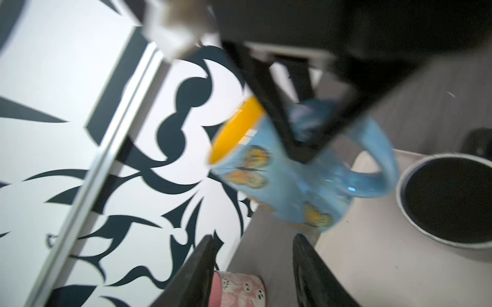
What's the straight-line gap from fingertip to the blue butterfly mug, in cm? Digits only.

5.7

